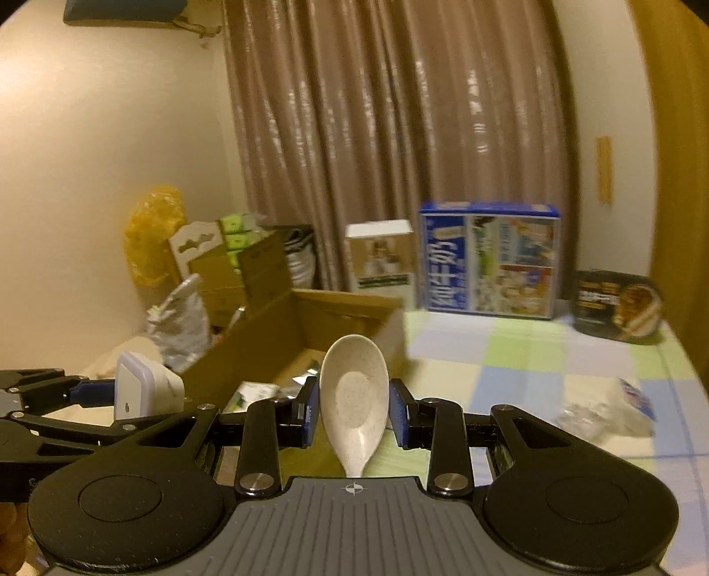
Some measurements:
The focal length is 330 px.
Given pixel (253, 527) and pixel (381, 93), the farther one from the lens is pixel (381, 93).
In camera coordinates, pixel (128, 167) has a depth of 1.25 meters.
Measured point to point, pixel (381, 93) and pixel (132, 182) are 1.29 meters apart.
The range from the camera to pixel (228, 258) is 1.16 meters.
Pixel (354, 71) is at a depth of 1.34 meters.
